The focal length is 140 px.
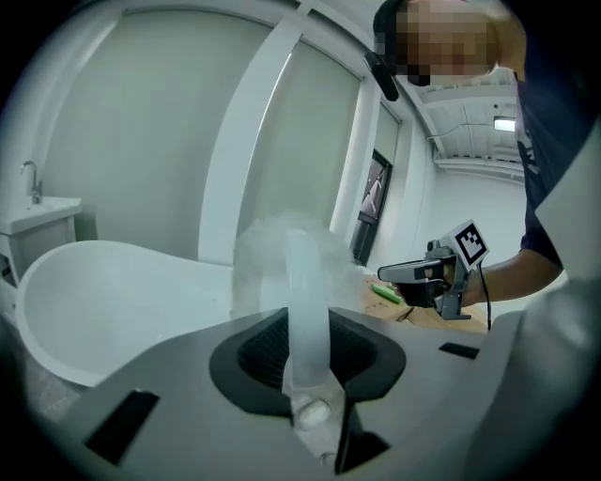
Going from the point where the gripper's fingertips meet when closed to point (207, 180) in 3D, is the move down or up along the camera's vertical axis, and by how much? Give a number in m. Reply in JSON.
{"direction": "up", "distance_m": 0.355}

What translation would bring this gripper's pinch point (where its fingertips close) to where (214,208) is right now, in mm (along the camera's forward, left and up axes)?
(540, 454, 225)

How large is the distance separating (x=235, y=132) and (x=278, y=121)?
0.381 meters

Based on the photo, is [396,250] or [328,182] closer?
[328,182]

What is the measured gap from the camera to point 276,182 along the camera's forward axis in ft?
3.052

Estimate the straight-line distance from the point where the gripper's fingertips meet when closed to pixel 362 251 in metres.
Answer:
1.941

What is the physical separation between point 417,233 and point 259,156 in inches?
98.23

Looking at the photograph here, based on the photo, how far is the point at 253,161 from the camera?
81.2 centimetres

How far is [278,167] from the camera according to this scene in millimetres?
902

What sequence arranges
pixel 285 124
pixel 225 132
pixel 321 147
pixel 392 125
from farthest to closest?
pixel 392 125 → pixel 321 147 → pixel 285 124 → pixel 225 132

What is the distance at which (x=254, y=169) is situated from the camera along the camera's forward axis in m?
0.836

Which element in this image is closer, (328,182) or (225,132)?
(225,132)

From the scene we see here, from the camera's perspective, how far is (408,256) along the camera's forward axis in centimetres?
201.3

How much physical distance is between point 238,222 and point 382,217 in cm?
165.8

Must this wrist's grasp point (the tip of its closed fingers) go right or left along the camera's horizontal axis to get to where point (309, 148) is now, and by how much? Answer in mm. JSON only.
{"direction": "right", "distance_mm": 50}

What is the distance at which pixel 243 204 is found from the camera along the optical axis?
0.872 metres

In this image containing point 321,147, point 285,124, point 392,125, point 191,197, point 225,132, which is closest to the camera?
point 225,132

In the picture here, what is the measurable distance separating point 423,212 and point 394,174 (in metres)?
1.030

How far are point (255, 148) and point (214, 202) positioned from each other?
0.450 m

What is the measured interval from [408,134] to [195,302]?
2686 millimetres

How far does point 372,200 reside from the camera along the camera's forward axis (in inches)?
68.33

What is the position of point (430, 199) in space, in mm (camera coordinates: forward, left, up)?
(1990, -2333, 761)

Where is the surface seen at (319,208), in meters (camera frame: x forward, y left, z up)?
(1.149, -0.150, 0.277)

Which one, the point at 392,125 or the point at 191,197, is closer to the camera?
the point at 191,197

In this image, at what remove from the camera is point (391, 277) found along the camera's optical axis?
221 mm

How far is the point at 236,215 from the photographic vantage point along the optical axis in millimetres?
719

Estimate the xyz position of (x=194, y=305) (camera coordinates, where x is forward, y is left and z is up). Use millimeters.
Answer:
(634, 589, -355)
